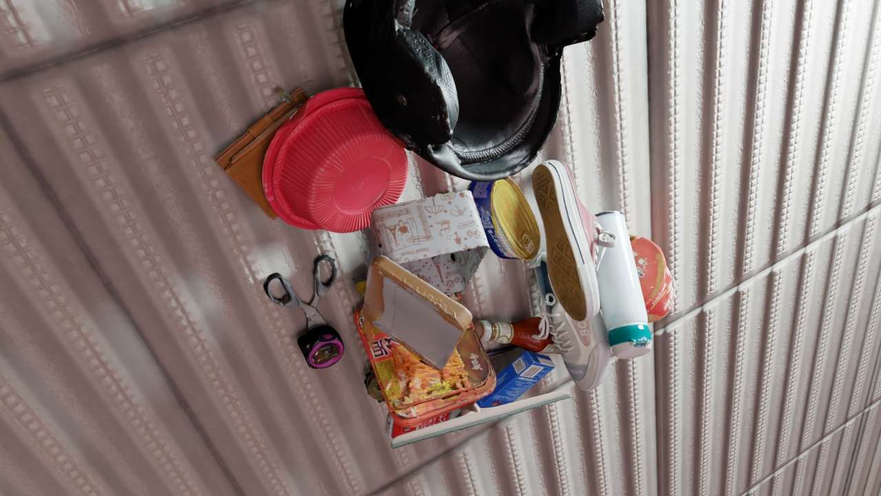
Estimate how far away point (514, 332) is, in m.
1.016
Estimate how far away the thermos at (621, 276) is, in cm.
98.3
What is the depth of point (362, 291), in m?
0.860
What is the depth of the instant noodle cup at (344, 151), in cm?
74.5
